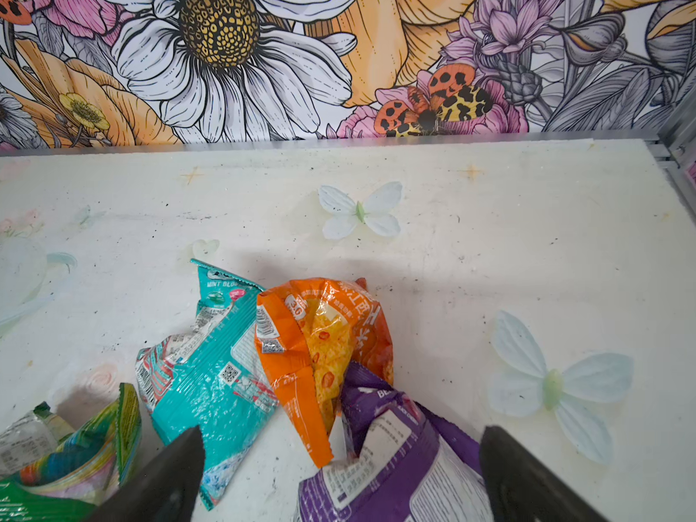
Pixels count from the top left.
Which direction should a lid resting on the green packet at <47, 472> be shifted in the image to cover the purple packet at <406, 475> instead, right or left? right
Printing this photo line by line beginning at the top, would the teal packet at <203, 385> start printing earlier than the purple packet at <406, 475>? yes
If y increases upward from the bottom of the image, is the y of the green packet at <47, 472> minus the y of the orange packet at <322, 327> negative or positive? negative
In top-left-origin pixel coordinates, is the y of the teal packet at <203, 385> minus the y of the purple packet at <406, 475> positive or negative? negative
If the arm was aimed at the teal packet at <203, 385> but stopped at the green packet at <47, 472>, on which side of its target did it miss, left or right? left
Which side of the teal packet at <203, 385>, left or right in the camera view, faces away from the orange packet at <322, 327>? left
